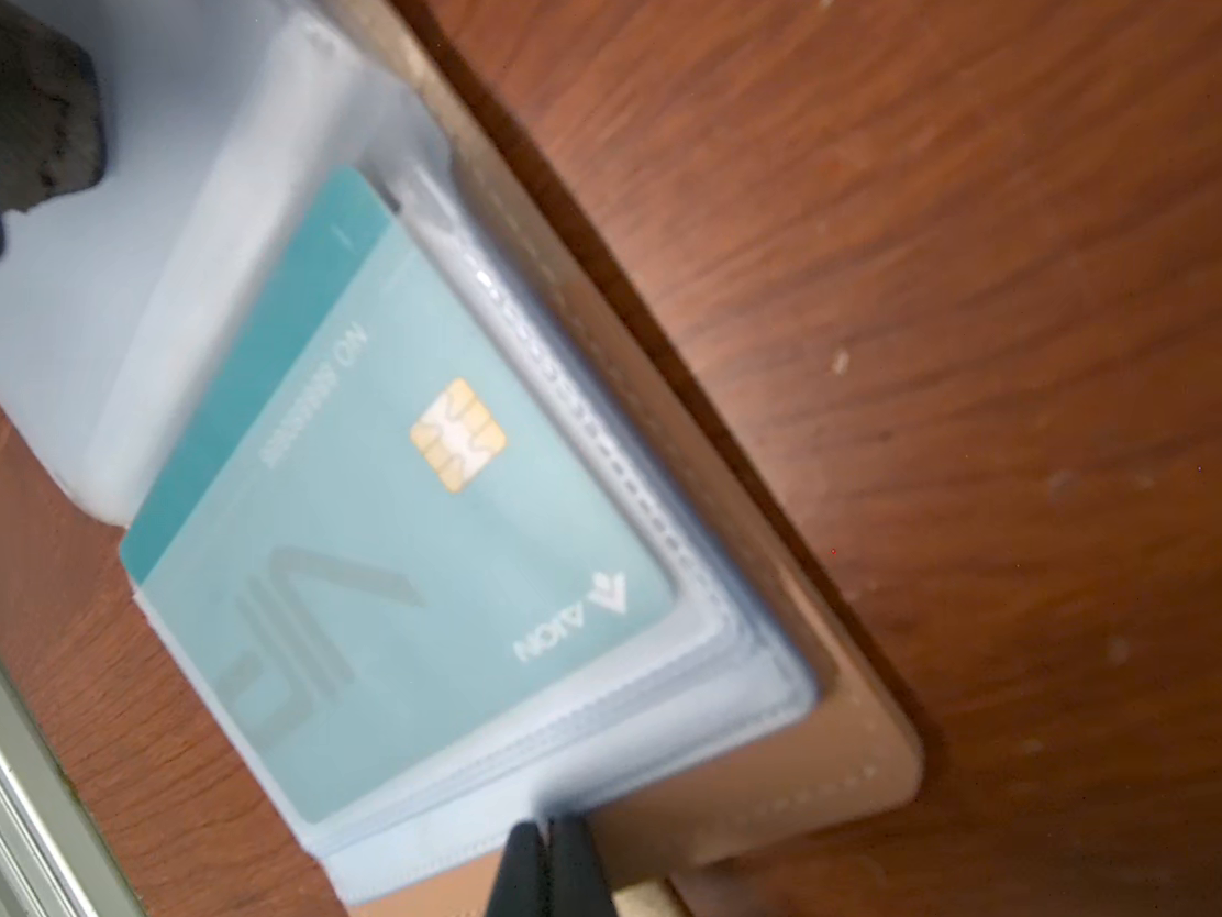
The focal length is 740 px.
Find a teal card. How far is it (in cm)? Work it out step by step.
Position in the image: (381, 553)
Opposite edges: (231, 353), (498, 716)
Span in the image = √((498 − 231)² + (716 − 353)²) = 451 px
Physical span ≈ 5.4 cm
Distance = focal length × physical span ÷ span in the image = 740 × 5.4 ÷ 451 = 8.9 cm
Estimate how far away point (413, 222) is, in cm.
7.4
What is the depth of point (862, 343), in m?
0.067
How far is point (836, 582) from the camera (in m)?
0.075
